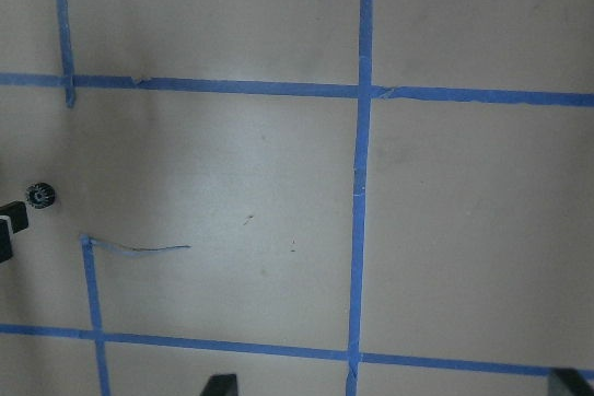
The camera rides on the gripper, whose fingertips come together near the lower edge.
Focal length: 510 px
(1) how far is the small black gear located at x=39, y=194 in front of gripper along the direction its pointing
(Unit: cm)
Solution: That'd be 29.2 centimetres.
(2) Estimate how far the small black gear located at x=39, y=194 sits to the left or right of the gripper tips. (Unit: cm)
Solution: Maybe 28.9 centimetres left.
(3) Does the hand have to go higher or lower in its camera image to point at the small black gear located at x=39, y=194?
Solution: Should be up.
